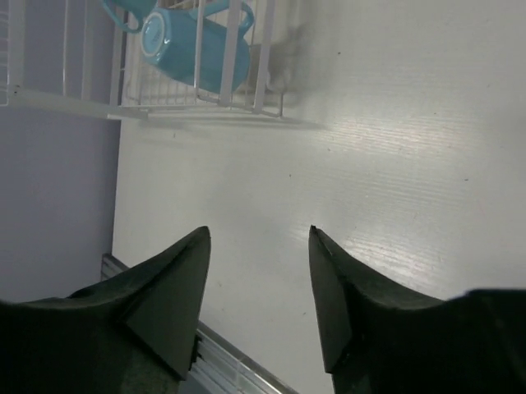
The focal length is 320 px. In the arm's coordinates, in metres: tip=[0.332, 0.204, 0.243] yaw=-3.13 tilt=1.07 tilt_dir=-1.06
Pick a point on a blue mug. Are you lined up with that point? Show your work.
Blue mug: pixel (168, 38)
Going straight down, the gripper lands at: (420, 213)
Error right in the picture ≈ -0.200 m
Error up in the picture ≈ 0.184 m
Picture right, in the arm's axes = (cos(yaw), sin(yaw)) = (cos(-3.13), sin(-3.13)) = (-1.000, -0.012)
Picture up, in the arm's axes = (-sin(yaw), cos(yaw)) = (0.012, -1.000)
Move = error right × picture right + error up × picture up = -0.200 × (-1.000, -0.012) + 0.184 × (0.012, -1.000) = (0.202, -0.182) m
Target = tip + move = (0.332, 0.204) + (0.202, -0.182) = (0.534, 0.022) m
Length of the move = √(0.202² + (-0.182)²) = 0.272 m
Lined up (within 0.02 m)? 0.272 ≥ 0.02, so no
